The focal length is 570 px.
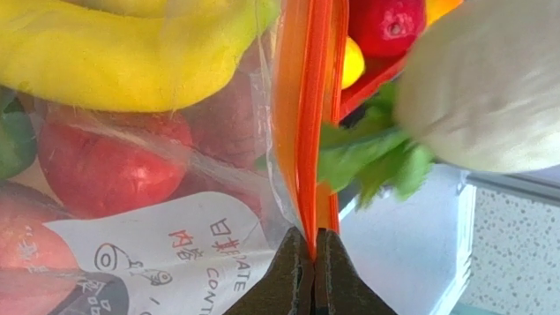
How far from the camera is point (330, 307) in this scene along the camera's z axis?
0.090 meters

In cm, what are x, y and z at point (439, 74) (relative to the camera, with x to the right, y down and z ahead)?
(5.0, -2.6, 17.7)

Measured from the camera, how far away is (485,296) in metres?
2.811

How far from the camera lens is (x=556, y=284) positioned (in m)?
2.544

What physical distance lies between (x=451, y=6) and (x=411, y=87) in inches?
14.51

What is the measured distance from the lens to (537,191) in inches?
37.51

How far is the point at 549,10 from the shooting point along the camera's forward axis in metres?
0.149

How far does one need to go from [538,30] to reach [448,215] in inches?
34.11

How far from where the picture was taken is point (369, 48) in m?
0.474

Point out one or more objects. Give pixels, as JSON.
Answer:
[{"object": "orange zipper", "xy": [317, 45]}]

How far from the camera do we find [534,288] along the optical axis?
2.617m

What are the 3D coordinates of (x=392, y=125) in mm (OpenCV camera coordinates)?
(40, -11, 203)

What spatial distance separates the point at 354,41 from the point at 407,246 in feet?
1.556

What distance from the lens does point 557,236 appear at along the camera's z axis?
2.441 m
